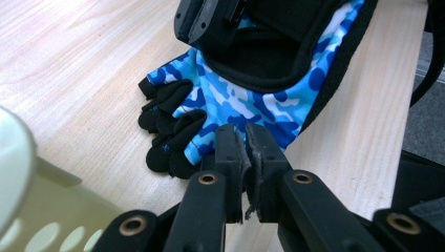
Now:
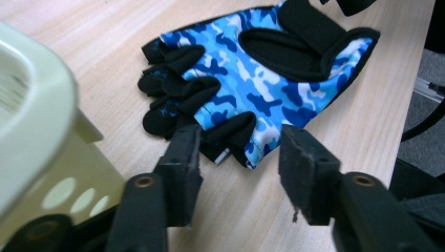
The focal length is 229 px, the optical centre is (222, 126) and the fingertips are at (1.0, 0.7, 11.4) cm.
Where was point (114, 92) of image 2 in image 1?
[110, 122]
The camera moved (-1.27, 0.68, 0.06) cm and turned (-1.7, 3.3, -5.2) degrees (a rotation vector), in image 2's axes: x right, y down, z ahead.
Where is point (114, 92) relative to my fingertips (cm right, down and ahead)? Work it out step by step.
In image 1: (110, 122)
Lens distortion: small
Corrected for the turn = (110, 122) rotated by (1.7, -3.3, 5.2) degrees = (94, 104)
Parallax in x = 94 - 114 = -20 px
Pixels from centre = 94 - 222 = -128 px
Depth = (focal length × move right - pixels from centre × move ahead) / parallax = (229 × (-1.27) - (-128) × 0.06) / (-20) = (-290.83 - (-7.68)) / (-20) = -283.15 / (-20) = 14.2 cm
Right of the camera = (x - centre x) × depth / focal length = (114 - 222) × 14.2 / 229 = -6.7 cm
Down from the camera = (y - centre y) × depth / focal length = (92 - 126) × 14.2 / 229 = -2.1 cm
Offset = (right, down, depth) - fingertips = (-6.7, -2.1, 14.2) - (1.0, 0.7, 11.4) = (-7.7, -2.8, 2.8) cm
If I closed now, would that point be between the fingertips? no
